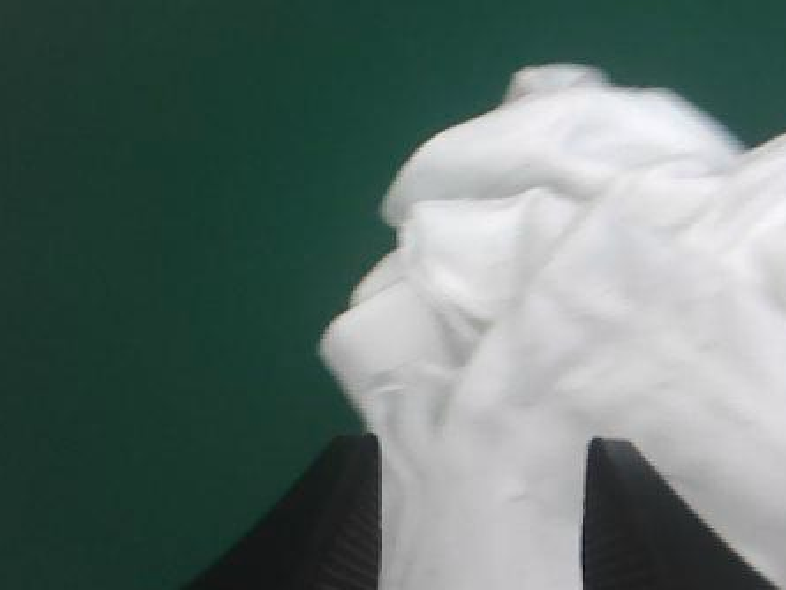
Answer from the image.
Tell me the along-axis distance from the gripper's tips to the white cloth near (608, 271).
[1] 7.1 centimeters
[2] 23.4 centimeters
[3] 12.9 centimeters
[3] 12.9 centimeters
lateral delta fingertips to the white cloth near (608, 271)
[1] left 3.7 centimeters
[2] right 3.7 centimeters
[2] right 3.7 centimeters
